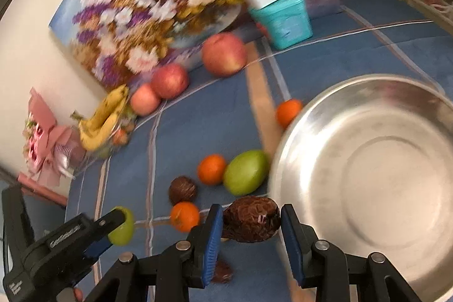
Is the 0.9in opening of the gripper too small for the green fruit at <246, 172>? Yep.
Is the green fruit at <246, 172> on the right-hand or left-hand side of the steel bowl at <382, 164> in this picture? left
